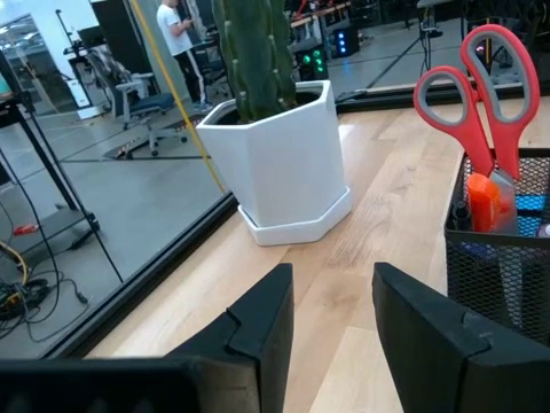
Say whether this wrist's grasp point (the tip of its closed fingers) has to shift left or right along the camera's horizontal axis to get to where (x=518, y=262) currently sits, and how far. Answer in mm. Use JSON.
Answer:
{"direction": "right", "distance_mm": 104}

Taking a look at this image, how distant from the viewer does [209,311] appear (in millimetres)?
339

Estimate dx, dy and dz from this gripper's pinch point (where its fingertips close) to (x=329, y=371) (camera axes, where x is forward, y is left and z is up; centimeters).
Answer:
(14.3, -2.1, -9.3)

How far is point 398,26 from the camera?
5.114 metres

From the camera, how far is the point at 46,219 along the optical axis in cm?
288.5

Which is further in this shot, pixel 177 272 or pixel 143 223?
pixel 143 223

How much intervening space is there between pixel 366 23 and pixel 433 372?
5815mm

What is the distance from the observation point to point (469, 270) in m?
0.190

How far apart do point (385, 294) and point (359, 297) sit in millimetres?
222

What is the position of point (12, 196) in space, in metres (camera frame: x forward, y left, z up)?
(3.342, 2.295, 0.084)

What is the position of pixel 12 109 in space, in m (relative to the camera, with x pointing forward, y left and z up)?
(2.242, 1.536, 0.566)

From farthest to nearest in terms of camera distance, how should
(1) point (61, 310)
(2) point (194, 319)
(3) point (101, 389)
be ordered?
(1) point (61, 310), (2) point (194, 319), (3) point (101, 389)

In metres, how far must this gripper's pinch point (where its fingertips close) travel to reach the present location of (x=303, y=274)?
0.245

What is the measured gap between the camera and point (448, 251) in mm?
189

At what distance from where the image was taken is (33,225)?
2.812 m

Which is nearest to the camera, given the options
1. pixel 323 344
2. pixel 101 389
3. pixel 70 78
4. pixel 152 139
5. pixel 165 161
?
pixel 101 389

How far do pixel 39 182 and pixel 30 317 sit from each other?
2.070 m

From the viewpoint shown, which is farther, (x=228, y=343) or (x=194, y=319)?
(x=194, y=319)

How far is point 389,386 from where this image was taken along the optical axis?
9.03 inches

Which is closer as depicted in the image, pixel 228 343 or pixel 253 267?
pixel 228 343

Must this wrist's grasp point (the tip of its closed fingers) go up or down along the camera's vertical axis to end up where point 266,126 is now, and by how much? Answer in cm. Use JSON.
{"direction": "up", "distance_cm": 8.9}

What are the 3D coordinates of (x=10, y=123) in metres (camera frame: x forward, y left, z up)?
(2.267, 1.560, 0.491)

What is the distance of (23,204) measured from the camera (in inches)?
125.63

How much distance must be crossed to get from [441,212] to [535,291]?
8.01 inches

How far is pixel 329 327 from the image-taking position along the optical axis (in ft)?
0.934

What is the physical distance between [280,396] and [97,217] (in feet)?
10.096

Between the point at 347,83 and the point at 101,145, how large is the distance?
2.994 metres
